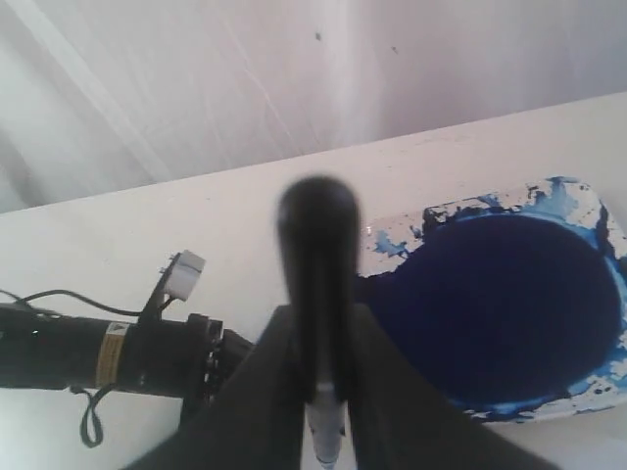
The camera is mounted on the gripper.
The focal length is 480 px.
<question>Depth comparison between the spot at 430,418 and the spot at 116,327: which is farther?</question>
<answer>spot at 116,327</answer>
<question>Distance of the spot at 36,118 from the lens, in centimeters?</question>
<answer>105.2</answer>
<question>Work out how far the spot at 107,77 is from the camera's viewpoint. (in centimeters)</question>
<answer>90.7</answer>
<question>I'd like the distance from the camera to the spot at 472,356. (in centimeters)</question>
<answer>38.8</answer>
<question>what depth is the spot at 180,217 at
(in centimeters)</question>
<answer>79.2</answer>
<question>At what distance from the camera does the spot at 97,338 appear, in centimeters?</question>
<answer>39.5</answer>
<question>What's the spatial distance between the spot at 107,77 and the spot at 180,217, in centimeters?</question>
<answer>33.0</answer>
